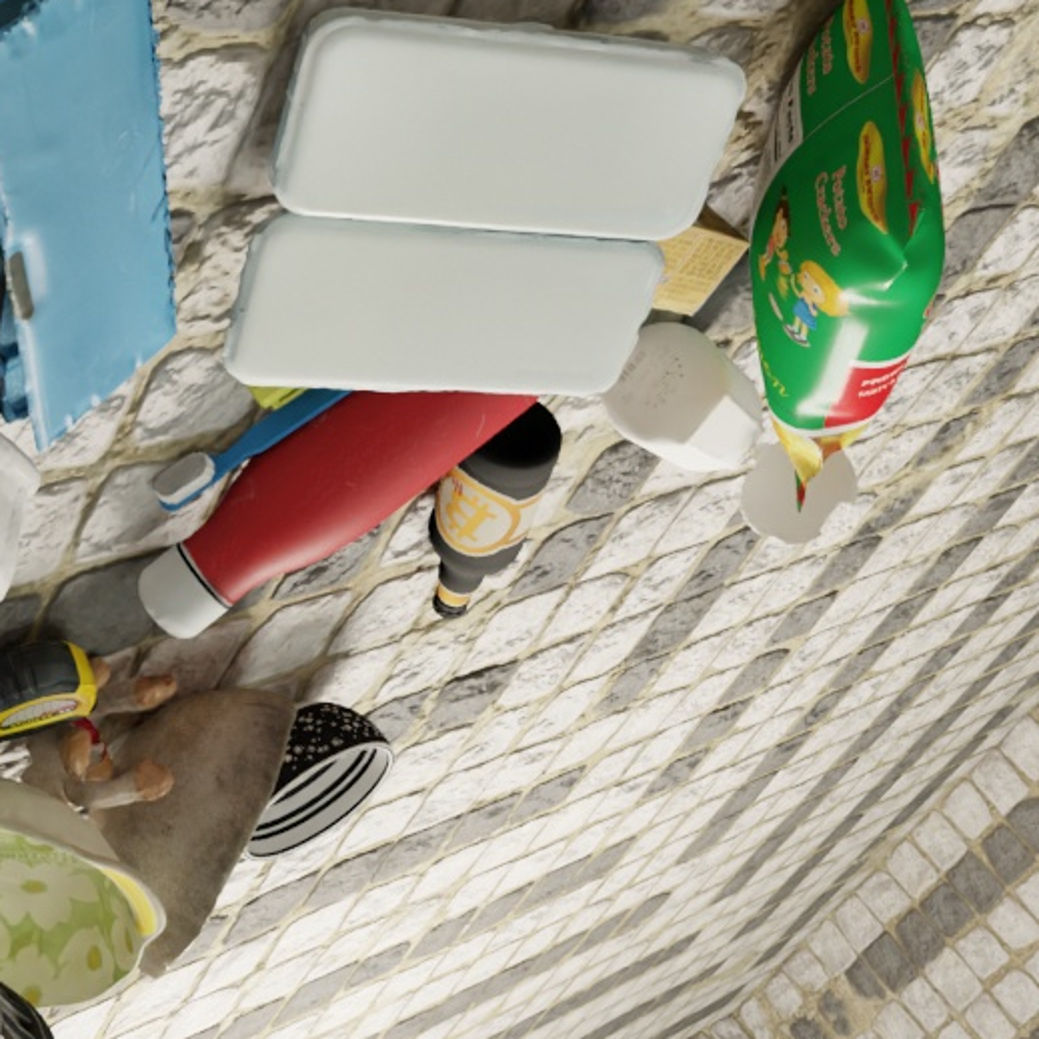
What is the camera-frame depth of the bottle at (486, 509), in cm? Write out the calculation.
Edge pixels: (538, 402), (448, 618)
Actual size parallel to the image plane ≈ 14.0 cm
Size in the image = √((538 - 448)² + (618 - 402)²) = 234 px
Focal length ≈ 1840 px
Depth = focal length · actual size / size in the image = 1840 · 14.0 / 234 = 110.1 cm
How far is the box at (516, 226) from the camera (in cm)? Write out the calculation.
Edge pixels: (275, 154), (724, 154)
Actual size parallel to the image plane ≈ 19.7 cm
Size in the image = 724 - 275 = 449 px
Depth = focal length · actual size / size in the image = 1840 · 19.7 / 449 = 80.7 cm
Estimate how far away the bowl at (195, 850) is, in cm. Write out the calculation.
Edge pixels: (275, 691), (144, 972)
Actual size parallel to the image plane ≈ 18.3 cm
Size in the image = √((275 - 144)² + (972 - 691)²) = 310 px
Depth = focal length · actual size / size in the image = 1840 · 18.3 / 310 = 108.6 cm
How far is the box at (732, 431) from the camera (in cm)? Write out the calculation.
Edge pixels: (629, 357), (825, 523)
Actual size parallel to the image plane ≈ 15.5 cm
Size in the image = √((825 - 629)² + (523 - 357)²) = 257 px
Depth = focal length · actual size / size in the image = 1840 · 15.5 / 257 = 111.0 cm
